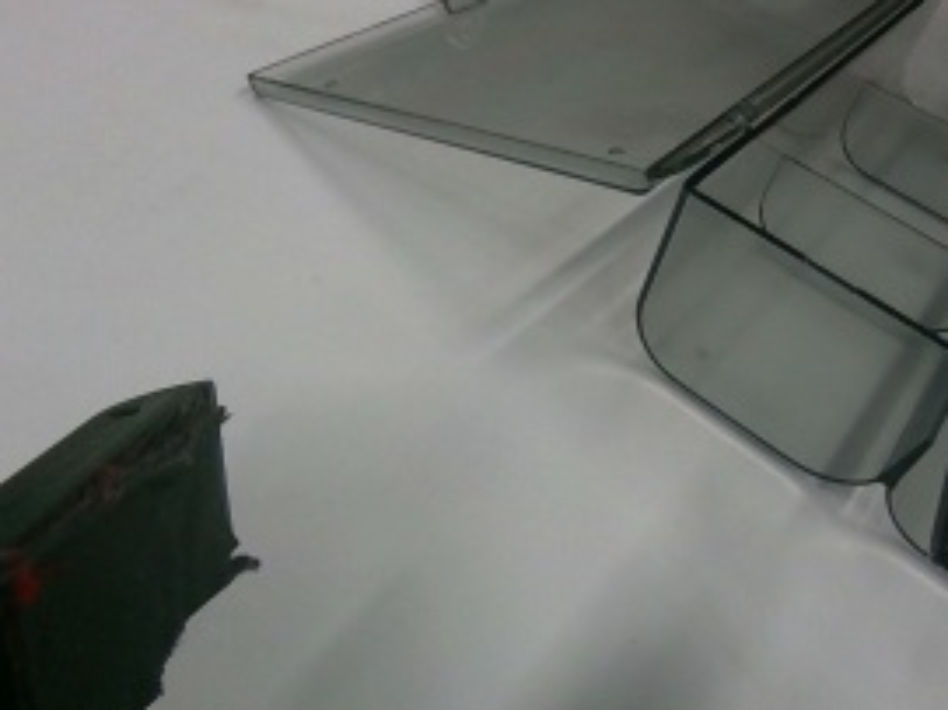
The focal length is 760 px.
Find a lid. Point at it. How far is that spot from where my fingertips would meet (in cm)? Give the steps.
Where the fingertips would meet: pixel (575, 442), depth ≈ 11.4 cm
Lid: pixel (596, 75), depth ≈ 24.5 cm
Ahead = object depth - fingertip depth = 24.5 - 11.4 = 13.1 cm
Right of the fingertips ≈ 1.8 cm
Down from the fingertips ≈ -11.0 cm
Total distance = √(ahead² + right² + down²) = √(13.1² + 1.8² + (-11.0)²) = 17.2 cm
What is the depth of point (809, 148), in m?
0.237
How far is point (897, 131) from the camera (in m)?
0.253
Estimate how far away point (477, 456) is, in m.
0.149
